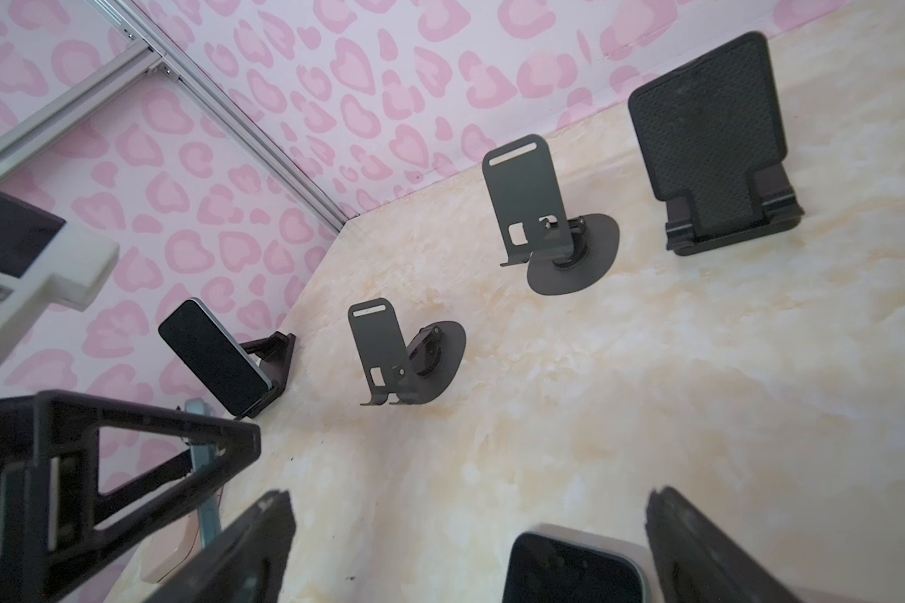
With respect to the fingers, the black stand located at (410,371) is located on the left.
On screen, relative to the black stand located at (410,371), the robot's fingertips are lower.
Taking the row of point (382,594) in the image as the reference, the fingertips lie above it.
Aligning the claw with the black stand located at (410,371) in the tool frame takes 4 centimeters left and 10 centimeters down.
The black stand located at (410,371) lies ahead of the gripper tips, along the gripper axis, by 18 centimeters.
